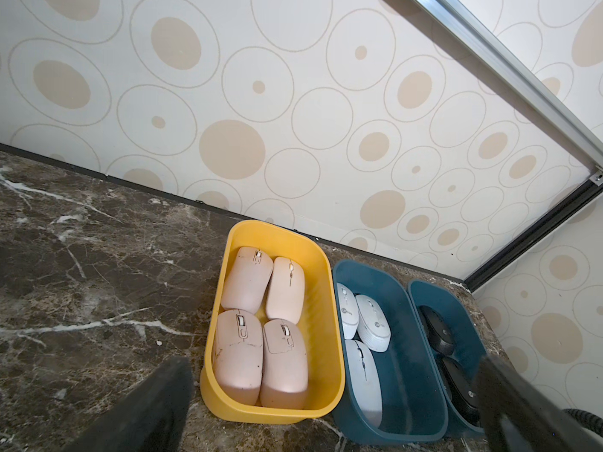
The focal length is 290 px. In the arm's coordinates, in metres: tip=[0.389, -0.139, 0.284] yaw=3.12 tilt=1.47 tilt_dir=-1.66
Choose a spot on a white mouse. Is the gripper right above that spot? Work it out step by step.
White mouse: at (373, 326)
Where the gripper would land: below the picture
Error right in the picture ~ 0.223 m
Error up in the picture ~ 0.240 m
Picture right, in the arm's axes = (cos(yaw), sin(yaw)) = (cos(3.12), sin(3.12)) = (-1.000, 0.022)
Picture up, in the arm's axes = (-sin(yaw), cos(yaw)) = (-0.022, -1.000)
Move = error right * picture right + error up * picture up = 0.223 * (-1.000, 0.022) + 0.240 * (-0.022, -1.000) = (-0.228, -0.235) m
Target = tip + move = (0.389, -0.139) + (-0.228, -0.235) = (0.161, -0.374) m
Length of the move = sqrt((-0.228)**2 + (-0.235)**2) = 0.327 m
Lined up (within 0.02 m)? 0.327 >= 0.02, so no
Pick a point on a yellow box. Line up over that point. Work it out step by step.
Yellow box: at (273, 239)
Where the gripper would land: below the picture
Error right in the picture ~ 0.024 m
Error up in the picture ~ 0.312 m
Picture right, in the arm's axes = (cos(yaw), sin(yaw)) = (cos(3.12), sin(3.12)) = (-1.000, 0.022)
Picture up, in the arm's axes = (-sin(yaw), cos(yaw)) = (-0.022, -1.000)
Move = error right * picture right + error up * picture up = 0.024 * (-1.000, 0.022) + 0.312 * (-0.022, -1.000) = (-0.031, -0.311) m
Target = tip + move = (0.389, -0.139) + (-0.031, -0.311) = (0.358, -0.450) m
Length of the move = sqrt((-0.031)**2 + (-0.311)**2) = 0.313 m
Lined up before the move (within 0.02 m)? 0.313 >= 0.02, so no
